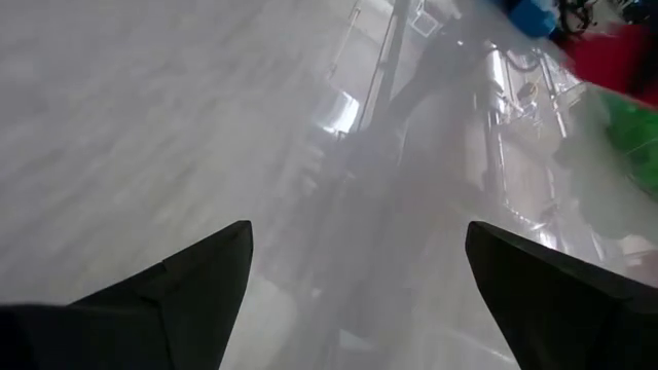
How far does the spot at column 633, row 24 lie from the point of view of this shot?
Approx. 16.0 centimeters.

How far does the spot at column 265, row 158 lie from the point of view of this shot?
Approx. 14.4 centimeters.

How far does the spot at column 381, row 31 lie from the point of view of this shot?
Approx. 25.9 centimeters.

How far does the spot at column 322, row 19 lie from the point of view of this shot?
Approx. 22.4 centimeters.

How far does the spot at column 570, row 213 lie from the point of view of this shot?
Approx. 25.9 centimeters.

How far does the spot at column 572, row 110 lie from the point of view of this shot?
Approx. 39.0 centimeters.

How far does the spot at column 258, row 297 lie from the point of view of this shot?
Approx. 11.4 centimeters.

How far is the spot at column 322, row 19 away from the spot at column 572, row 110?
Approx. 33.7 centimeters.

